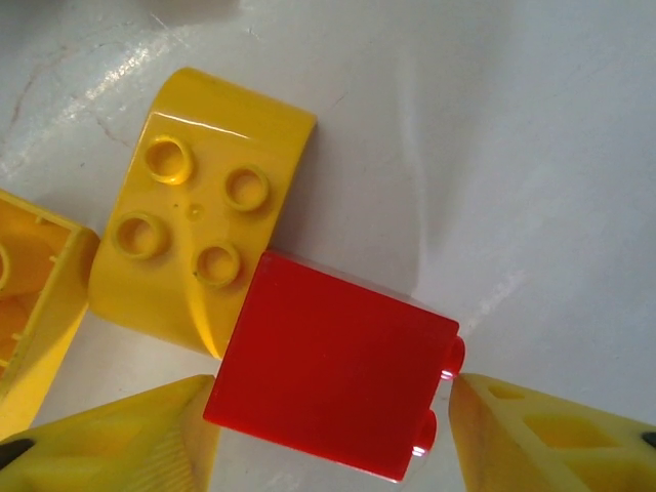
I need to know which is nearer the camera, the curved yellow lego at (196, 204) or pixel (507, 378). The curved yellow lego at (196, 204).
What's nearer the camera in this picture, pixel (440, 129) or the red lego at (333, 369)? The red lego at (333, 369).
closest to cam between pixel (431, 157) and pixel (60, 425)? Pixel (60, 425).
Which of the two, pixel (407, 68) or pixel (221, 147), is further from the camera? Pixel (407, 68).
